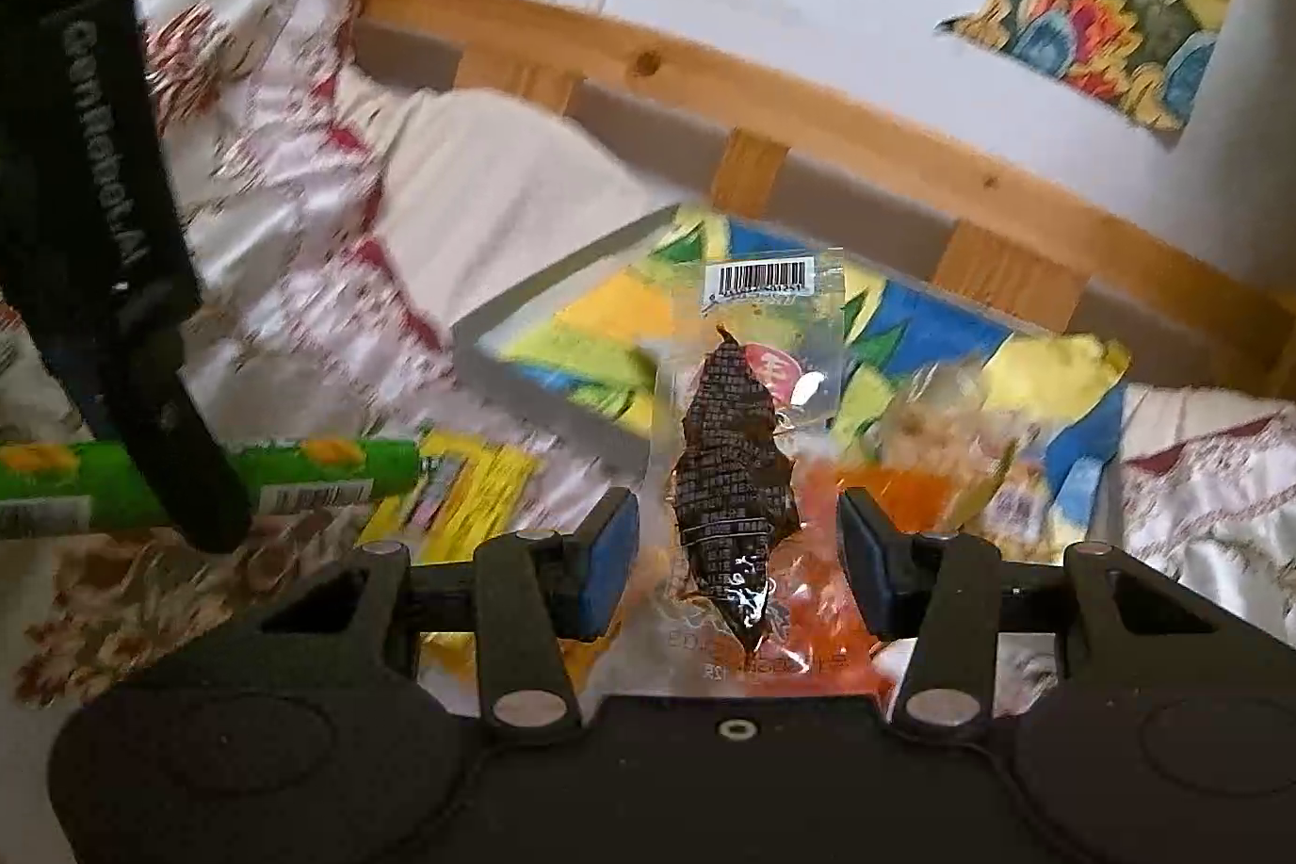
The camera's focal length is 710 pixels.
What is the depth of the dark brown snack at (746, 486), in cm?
14.8
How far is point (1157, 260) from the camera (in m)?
0.481
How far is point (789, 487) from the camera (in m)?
0.144
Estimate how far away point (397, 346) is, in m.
0.361
